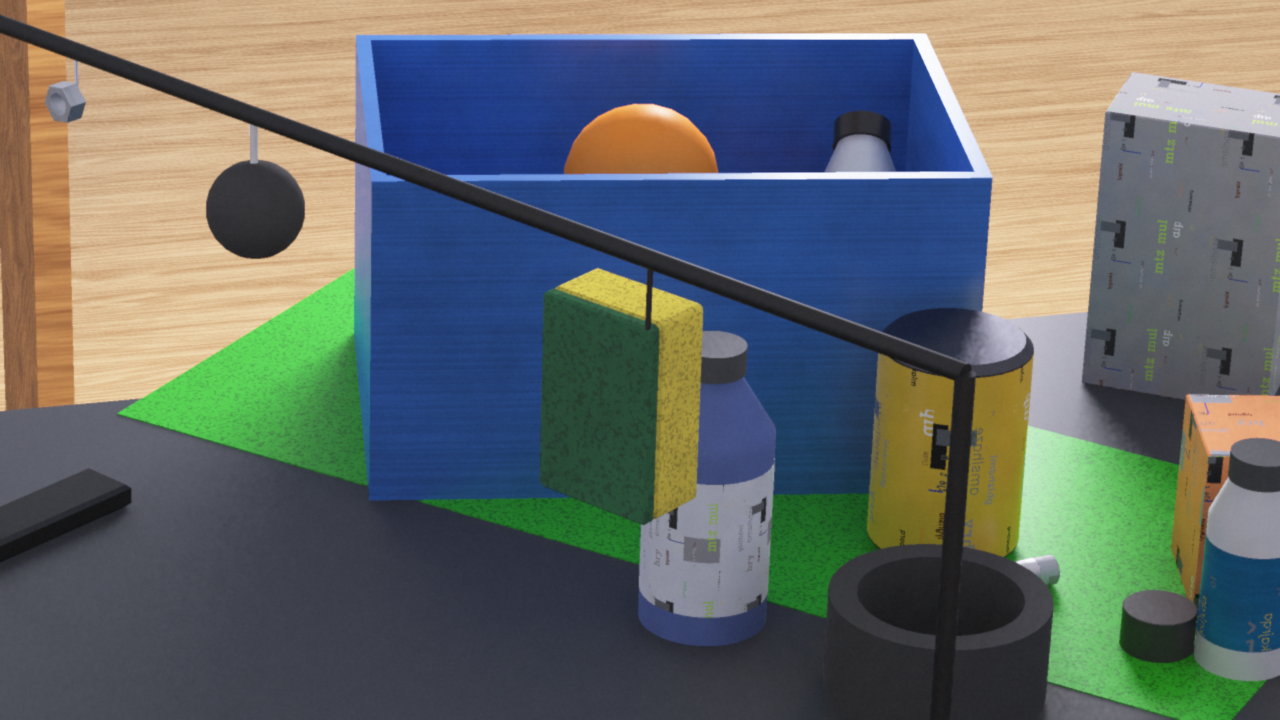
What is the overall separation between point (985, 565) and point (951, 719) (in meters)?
0.091

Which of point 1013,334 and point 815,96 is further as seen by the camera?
point 815,96

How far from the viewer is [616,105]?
7.114 ft

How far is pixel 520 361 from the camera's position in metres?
2.012

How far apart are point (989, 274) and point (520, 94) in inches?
85.52

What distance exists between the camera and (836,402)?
80.28 inches

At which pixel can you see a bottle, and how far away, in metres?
(1243, 568), 1.876 metres

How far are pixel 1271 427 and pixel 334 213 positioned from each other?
98.91 inches

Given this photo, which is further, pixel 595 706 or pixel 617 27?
pixel 617 27

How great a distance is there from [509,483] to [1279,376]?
434 mm

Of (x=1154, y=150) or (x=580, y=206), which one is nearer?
(x=580, y=206)

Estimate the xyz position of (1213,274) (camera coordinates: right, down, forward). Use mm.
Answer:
(298, -44, 2142)

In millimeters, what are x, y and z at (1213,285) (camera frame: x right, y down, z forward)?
(298, -39, 2145)

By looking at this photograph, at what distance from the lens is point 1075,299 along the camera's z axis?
423.9cm

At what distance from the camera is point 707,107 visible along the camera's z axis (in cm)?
217.4

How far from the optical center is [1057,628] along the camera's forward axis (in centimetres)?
194.0

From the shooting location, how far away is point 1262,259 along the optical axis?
213.0 cm

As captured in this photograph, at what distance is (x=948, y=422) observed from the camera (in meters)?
1.950
